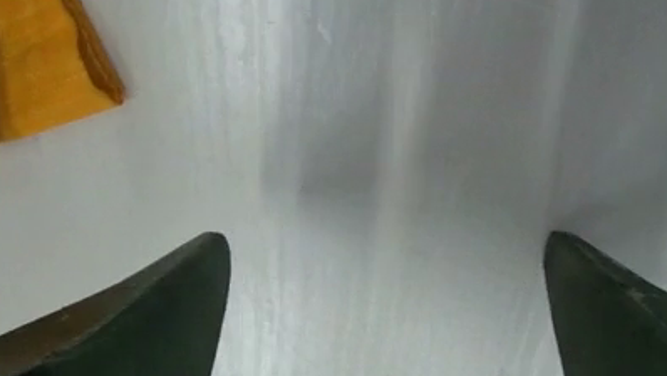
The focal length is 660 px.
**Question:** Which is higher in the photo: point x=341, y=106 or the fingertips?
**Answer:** point x=341, y=106

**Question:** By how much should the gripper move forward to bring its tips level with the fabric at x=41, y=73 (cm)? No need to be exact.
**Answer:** 4 centimeters

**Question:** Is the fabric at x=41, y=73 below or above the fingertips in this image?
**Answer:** above

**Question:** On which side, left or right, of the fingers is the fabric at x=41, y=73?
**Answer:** left

